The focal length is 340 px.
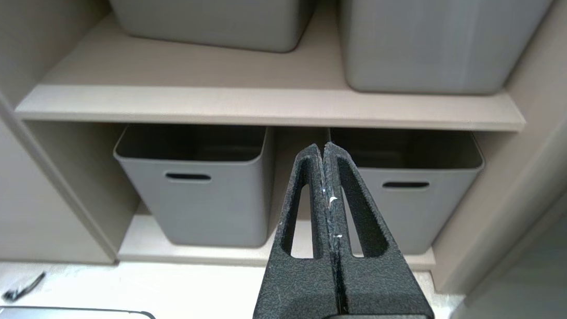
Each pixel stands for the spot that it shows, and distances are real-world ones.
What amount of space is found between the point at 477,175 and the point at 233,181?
0.39 metres

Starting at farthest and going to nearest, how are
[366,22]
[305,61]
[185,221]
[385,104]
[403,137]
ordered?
1. [403,137]
2. [185,221]
3. [305,61]
4. [385,104]
5. [366,22]

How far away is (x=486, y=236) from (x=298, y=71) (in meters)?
0.40

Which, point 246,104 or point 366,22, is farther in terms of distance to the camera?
point 246,104

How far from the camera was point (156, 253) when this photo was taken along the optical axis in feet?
2.39

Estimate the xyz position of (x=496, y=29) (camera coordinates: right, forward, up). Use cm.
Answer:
(24.9, 38.4, 15.2)

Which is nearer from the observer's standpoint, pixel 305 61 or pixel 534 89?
pixel 534 89

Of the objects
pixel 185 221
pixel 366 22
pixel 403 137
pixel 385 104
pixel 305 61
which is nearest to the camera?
pixel 366 22

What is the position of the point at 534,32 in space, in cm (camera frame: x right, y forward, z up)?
(31.2, 40.6, 15.8)

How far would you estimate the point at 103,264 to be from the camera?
2.458 ft

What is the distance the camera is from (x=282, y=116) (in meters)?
0.44

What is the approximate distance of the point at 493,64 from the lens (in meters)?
0.42

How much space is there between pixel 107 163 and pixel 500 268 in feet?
2.38

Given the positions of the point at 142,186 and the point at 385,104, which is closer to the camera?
the point at 385,104

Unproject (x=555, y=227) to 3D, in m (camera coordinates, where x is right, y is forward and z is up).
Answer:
(0.328, 0.388, -0.082)

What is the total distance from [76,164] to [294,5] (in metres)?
0.45

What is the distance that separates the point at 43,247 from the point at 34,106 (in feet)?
1.22

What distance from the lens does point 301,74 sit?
50.7 centimetres

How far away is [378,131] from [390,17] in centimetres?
43.4

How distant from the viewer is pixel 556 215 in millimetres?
409

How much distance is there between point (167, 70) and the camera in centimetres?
52.1

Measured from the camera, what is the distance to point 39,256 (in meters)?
0.72

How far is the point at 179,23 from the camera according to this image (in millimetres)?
546
